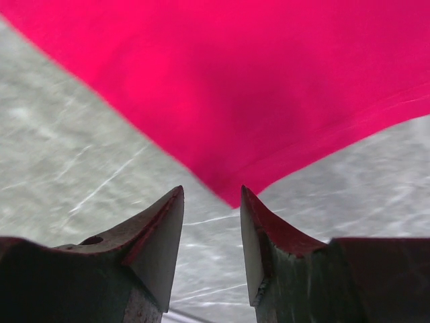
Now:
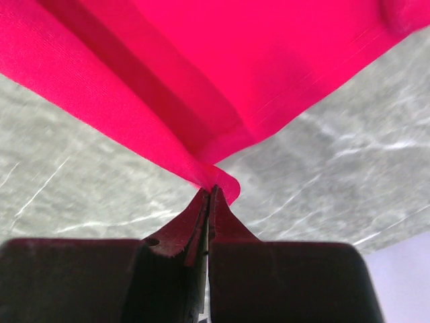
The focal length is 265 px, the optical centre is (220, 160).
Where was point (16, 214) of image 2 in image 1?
[71, 210]
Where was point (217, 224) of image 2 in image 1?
on the gripper
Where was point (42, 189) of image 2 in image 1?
[110, 180]
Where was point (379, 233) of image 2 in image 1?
out of view
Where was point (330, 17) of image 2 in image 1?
out of view
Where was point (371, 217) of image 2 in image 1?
out of view
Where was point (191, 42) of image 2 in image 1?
out of view
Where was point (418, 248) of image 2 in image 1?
out of view
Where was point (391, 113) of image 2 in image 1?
out of view
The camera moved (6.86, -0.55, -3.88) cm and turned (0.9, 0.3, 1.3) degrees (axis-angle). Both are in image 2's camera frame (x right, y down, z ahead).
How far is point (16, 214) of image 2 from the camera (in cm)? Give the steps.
In image 1: (71, 210)
Lens distortion: small
With the camera's turn undone = (71, 210) rotated by (-0.9, -0.3, -1.3) degrees = (70, 218)
Parallax in x = 70 − 16 = 54 px
Pixels from centre = 70 − 220 = -150 px
Depth = (focal length × move right − pixels from centre × move ahead) / parallax = (265 × 6.86 − (-150) × (-3.88)) / 54 = (1817.9 − 582) / 54 = 1235.9 / 54 = 22.9 cm
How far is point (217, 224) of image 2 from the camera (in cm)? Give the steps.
In image 1: it moves with the camera, so can't triangulate
Depth ≈ 9.1 cm
